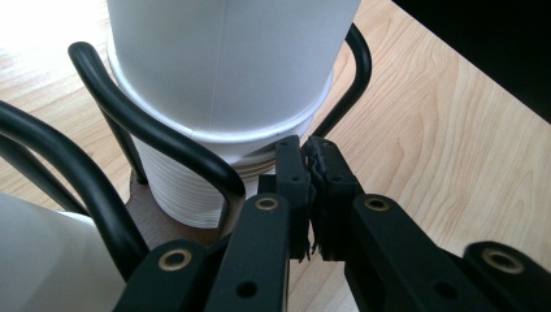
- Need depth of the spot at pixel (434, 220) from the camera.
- 23.8 centimeters
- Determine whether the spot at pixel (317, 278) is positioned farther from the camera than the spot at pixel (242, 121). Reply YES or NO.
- YES
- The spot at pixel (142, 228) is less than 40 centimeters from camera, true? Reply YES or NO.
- YES
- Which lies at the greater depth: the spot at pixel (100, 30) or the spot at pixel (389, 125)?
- the spot at pixel (389, 125)
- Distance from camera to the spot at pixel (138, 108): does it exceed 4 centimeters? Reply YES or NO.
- YES
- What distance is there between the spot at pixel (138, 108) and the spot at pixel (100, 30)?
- 21.7 centimeters
